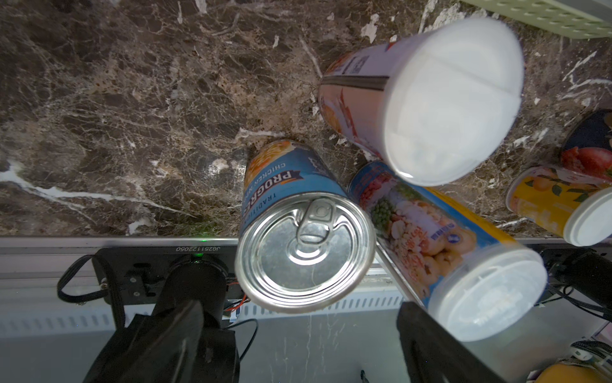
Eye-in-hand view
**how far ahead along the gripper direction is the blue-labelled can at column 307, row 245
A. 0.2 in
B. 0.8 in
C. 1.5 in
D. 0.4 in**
C. 1.5 in

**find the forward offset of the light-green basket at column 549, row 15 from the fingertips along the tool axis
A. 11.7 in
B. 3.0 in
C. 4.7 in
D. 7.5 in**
D. 7.5 in

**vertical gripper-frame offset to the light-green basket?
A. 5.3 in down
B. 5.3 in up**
B. 5.3 in up

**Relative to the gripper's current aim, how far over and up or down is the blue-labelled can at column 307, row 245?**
0.2 in to the right; 0.2 in up

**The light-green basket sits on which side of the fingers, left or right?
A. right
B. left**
A. right

